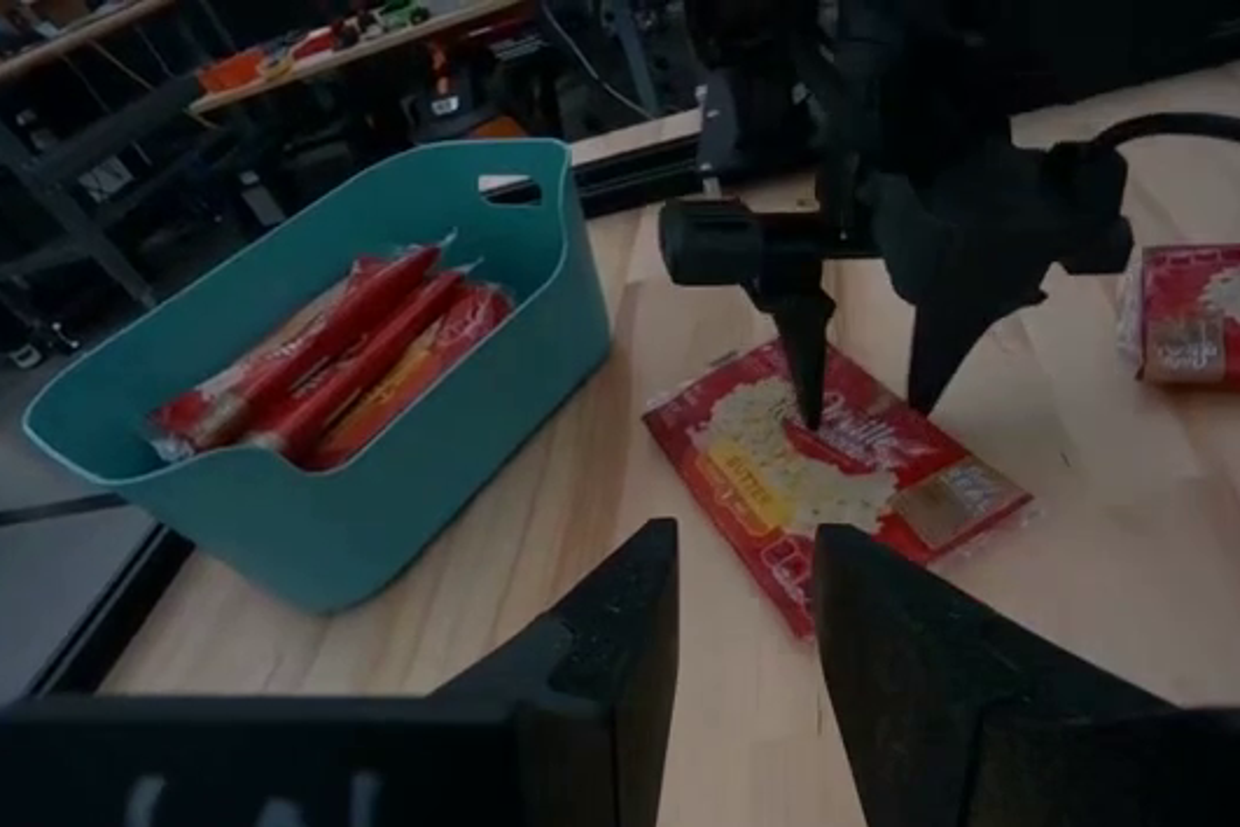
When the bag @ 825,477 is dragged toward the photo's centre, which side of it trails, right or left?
right
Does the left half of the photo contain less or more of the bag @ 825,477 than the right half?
less
